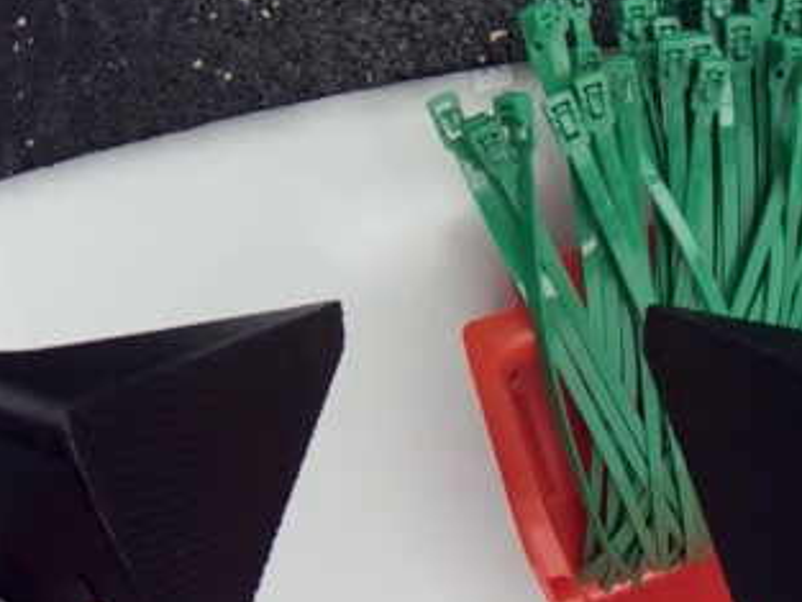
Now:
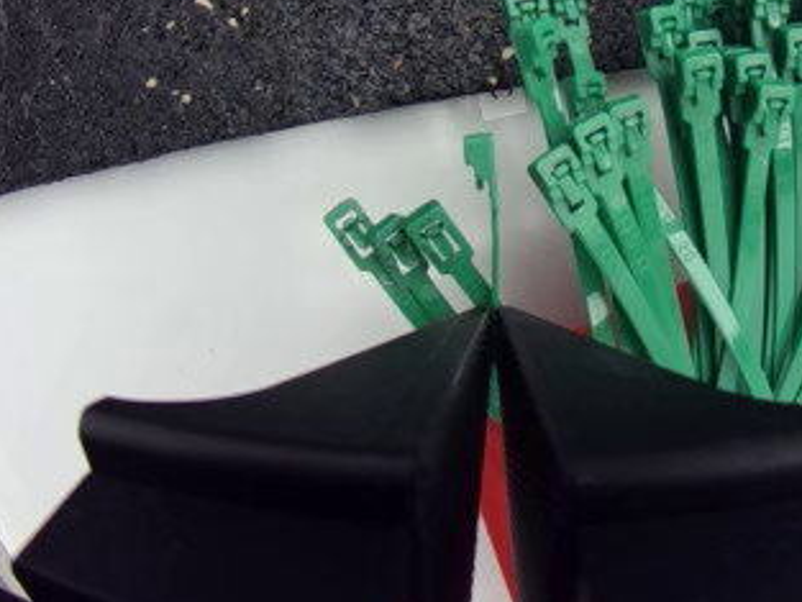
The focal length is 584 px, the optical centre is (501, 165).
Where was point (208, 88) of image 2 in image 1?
[246, 67]
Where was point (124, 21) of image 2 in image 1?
[172, 13]
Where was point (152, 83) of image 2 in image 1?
[198, 64]
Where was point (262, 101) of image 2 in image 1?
[291, 77]
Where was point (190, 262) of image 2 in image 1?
[230, 214]
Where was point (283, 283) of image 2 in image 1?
[308, 230]
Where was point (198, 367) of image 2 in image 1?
[234, 305]
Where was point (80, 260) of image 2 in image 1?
[133, 215]
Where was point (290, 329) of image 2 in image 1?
[314, 270]
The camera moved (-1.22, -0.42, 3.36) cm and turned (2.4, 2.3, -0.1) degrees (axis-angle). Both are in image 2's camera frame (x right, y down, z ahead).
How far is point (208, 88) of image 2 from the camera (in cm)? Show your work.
In image 1: (246, 67)
Lens distortion: too large to triangulate
Depth by eye ≈ 15.6 cm
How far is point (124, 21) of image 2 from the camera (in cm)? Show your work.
In image 1: (172, 13)
Lens distortion: too large to triangulate
Depth by eye ≈ 14.8 cm
